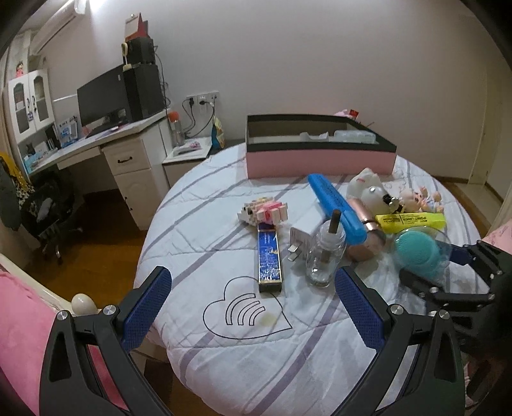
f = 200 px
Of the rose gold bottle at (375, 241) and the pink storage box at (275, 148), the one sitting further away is the pink storage box.
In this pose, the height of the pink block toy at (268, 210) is 2.7 centimetres.
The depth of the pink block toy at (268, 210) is 20.1 centimetres.
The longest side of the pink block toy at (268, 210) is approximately 5.3 centimetres.
